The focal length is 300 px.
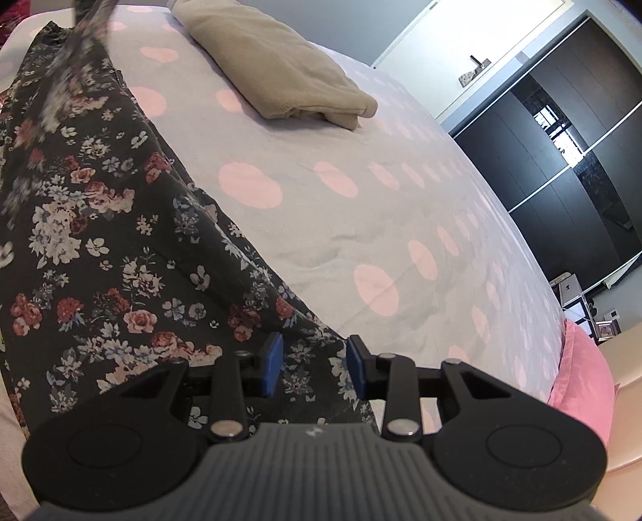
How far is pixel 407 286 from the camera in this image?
1.290 ft

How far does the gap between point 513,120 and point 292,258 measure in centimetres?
246.9

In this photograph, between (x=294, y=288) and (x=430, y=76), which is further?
(x=430, y=76)

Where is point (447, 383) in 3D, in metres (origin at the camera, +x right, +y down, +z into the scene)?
(0.038, 0.032, 0.076)

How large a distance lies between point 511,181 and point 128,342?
2.589m

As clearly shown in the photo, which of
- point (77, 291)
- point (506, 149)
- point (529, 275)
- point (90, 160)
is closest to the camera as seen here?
point (77, 291)

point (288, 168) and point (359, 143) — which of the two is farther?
point (359, 143)

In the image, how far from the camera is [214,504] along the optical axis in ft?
0.114

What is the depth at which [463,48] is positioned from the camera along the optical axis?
5.546ft

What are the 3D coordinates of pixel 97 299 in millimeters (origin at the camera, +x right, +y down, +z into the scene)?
(-148, 19, 162)

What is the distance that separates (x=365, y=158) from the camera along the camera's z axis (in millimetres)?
525

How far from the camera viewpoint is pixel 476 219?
77.3cm

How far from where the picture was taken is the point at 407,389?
0.237ft

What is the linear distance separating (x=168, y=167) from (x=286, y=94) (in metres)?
0.251

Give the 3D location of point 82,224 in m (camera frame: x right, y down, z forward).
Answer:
(-0.176, -0.036, 0.171)

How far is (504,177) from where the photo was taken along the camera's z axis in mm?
1971

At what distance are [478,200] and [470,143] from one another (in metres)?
1.558

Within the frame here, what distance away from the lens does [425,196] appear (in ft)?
1.985

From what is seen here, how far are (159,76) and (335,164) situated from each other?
31.3cm

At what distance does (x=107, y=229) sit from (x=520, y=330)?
81.2 centimetres

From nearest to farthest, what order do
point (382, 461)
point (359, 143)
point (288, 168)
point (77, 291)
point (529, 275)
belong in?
point (382, 461)
point (77, 291)
point (288, 168)
point (359, 143)
point (529, 275)

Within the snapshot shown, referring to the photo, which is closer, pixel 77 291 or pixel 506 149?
pixel 77 291

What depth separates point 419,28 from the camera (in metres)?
1.835
